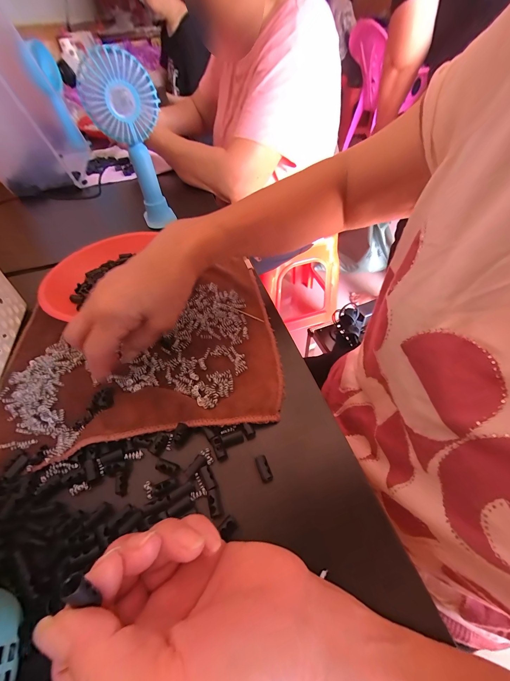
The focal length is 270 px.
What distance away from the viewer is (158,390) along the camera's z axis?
262mm

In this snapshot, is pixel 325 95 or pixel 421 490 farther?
pixel 325 95

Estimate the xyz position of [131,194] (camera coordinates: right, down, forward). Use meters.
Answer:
(-0.329, -0.387, 0.717)

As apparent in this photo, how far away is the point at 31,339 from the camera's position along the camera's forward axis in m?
0.332

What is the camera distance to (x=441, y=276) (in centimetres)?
19.0

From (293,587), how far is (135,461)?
0.531 feet

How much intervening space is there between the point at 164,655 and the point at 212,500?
0.345ft

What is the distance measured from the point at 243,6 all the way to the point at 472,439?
93.9 centimetres

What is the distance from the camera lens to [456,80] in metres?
0.203

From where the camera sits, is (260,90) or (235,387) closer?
(235,387)

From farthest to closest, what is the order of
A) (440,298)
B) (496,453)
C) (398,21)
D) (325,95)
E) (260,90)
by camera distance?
(398,21)
(325,95)
(260,90)
(440,298)
(496,453)

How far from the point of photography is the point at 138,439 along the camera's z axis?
24.0cm

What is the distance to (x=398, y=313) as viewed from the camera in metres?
0.223

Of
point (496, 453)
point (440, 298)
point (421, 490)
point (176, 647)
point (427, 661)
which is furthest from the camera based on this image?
point (421, 490)

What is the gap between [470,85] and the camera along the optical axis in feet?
0.631

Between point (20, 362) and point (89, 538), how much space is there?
0.212 metres

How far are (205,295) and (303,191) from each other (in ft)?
0.550

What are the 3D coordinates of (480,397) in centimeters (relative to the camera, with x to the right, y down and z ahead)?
(13.7, 3.5, 16.4)

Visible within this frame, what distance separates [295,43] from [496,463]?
731 mm

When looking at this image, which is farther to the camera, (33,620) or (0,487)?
(0,487)

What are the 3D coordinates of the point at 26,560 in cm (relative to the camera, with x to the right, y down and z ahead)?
(-16.0, 15.4, 18.9)

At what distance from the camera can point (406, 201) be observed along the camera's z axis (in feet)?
0.899

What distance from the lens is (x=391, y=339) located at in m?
0.230
